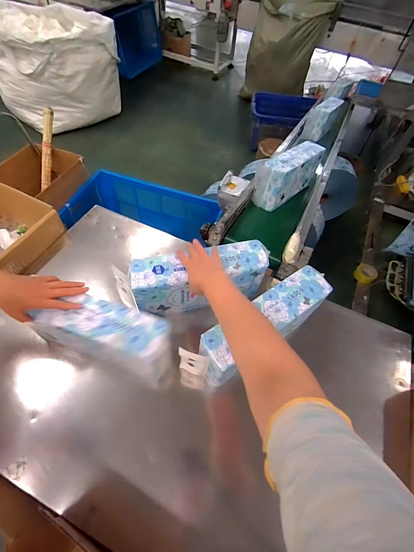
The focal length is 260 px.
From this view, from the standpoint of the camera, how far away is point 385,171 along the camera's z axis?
227.0 centimetres

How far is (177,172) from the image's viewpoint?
2.633 m

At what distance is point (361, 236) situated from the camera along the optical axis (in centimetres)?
187.7

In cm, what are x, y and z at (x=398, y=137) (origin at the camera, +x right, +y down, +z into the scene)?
(159.8, -115.8, 219.7)

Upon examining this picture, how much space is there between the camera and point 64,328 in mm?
552

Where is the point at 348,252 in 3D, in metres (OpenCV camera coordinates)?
(0.929, -0.153, 1.724)

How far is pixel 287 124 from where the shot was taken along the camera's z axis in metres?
2.251

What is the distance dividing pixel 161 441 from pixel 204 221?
114.4cm

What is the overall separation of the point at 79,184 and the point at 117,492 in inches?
56.60

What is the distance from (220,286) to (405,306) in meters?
1.622

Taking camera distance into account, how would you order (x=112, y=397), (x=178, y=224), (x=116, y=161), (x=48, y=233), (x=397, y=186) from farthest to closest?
1. (x=116, y=161)
2. (x=397, y=186)
3. (x=178, y=224)
4. (x=112, y=397)
5. (x=48, y=233)

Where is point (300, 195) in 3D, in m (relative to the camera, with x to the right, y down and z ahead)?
(0.416, -0.359, 1.173)

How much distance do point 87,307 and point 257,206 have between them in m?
0.706

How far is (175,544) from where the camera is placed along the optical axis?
52.3 cm

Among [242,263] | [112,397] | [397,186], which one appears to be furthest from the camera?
[397,186]

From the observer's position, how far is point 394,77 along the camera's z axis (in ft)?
6.681

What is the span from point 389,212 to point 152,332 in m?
2.186

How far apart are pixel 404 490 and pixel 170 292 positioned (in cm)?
52.5

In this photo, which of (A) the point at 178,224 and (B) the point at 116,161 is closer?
(A) the point at 178,224

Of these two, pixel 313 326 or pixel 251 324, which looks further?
pixel 313 326

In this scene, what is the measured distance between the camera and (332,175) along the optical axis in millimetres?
1886

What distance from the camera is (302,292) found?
24.92 inches

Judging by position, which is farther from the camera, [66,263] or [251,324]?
[66,263]
